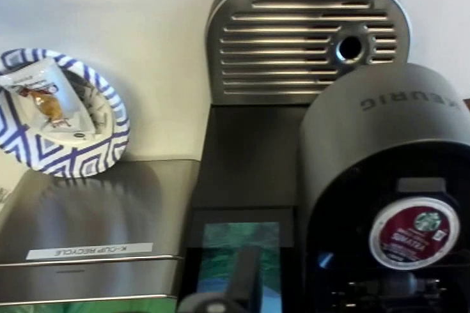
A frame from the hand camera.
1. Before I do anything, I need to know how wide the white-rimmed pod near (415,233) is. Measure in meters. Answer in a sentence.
The true width of the white-rimmed pod near (415,233) is 0.051 meters.
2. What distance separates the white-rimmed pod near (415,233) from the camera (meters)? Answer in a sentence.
The white-rimmed pod near (415,233) is at a depth of 0.262 meters.
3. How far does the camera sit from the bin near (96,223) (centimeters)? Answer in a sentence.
The bin near (96,223) appears at a camera distance of 49.3 centimeters.
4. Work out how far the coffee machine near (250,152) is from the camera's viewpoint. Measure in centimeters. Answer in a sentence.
From the viewpoint of this photo, the coffee machine near (250,152) is 42.6 centimeters away.
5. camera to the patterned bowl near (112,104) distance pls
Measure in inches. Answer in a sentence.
From the viewpoint of this photo, the patterned bowl near (112,104) is 19.1 inches away.
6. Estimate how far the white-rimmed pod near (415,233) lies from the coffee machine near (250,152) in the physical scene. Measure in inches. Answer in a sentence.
The coffee machine near (250,152) and the white-rimmed pod near (415,233) sit about 8.2 inches from each other.
